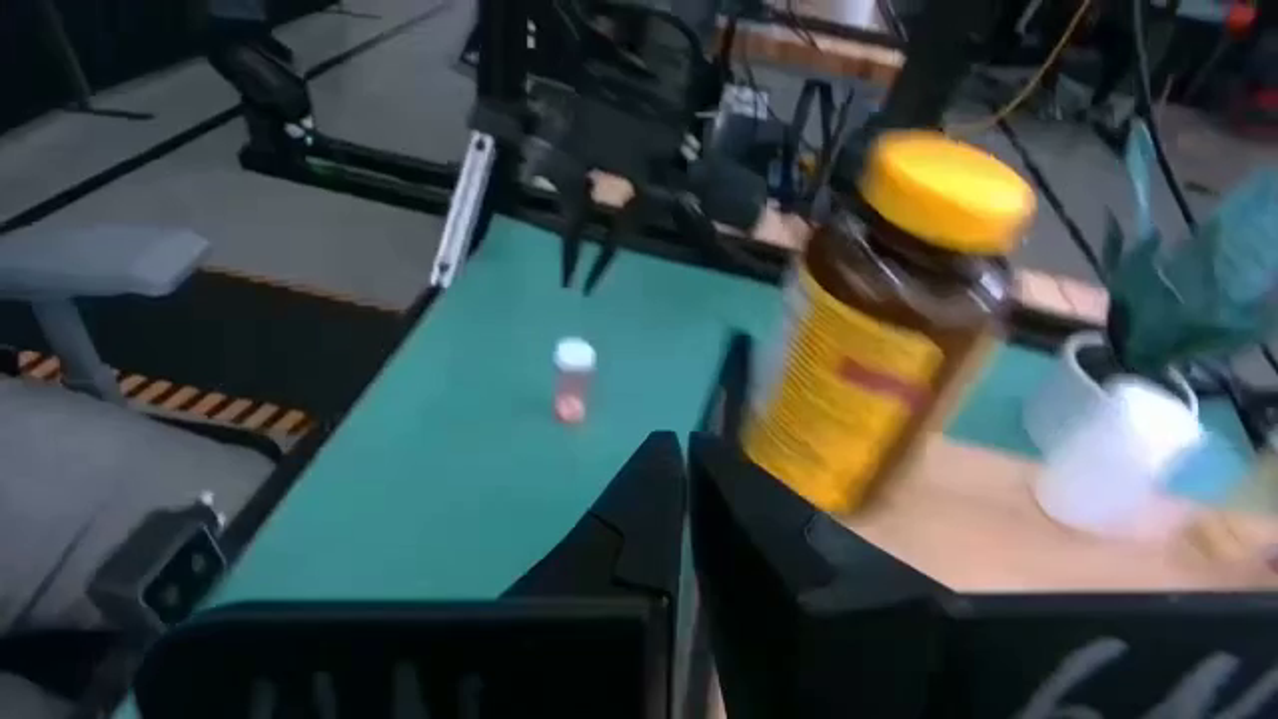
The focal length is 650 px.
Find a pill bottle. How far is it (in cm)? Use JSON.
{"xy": [899, 282], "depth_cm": 19.5}
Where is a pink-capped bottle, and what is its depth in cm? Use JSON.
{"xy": [574, 352], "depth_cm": 44.3}
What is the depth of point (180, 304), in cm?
160.8
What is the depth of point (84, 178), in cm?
203.6
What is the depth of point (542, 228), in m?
0.658
